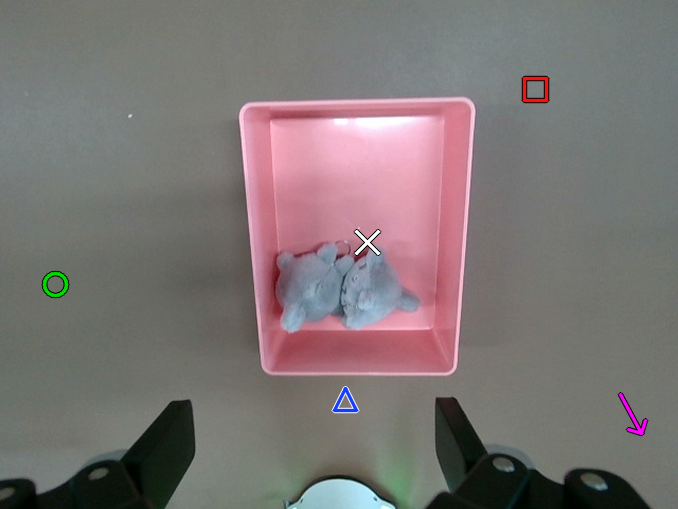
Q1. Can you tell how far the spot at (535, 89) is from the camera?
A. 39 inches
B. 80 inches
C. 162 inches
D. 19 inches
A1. D. 19 inches

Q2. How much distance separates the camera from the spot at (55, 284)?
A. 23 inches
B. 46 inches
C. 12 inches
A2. A. 23 inches

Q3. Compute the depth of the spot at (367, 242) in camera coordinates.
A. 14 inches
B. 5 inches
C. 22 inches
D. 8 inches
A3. C. 22 inches

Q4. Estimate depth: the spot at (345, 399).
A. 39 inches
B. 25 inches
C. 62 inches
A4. B. 25 inches

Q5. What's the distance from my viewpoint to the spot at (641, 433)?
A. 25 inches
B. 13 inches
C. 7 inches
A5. A. 25 inches

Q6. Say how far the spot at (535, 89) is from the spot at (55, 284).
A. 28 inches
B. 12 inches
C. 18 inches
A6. A. 28 inches

